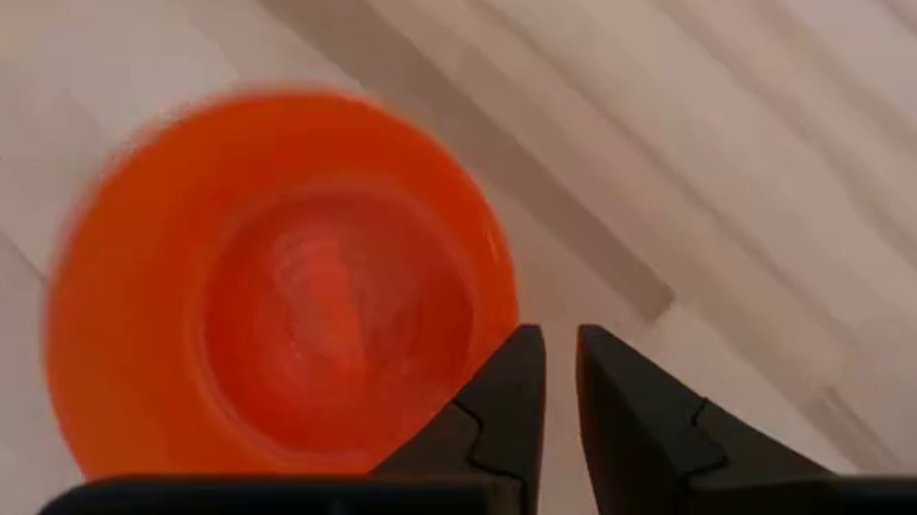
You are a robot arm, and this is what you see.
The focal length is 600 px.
how far left or right do the fingers have to go to be in line with the orange bowl at (282, 308)
Measure in mm. Format: JSON Count right as positive.
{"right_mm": -83}

distance camera the orange bowl at (282, 308)
Measure in mm. Format: JSON
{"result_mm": 191}

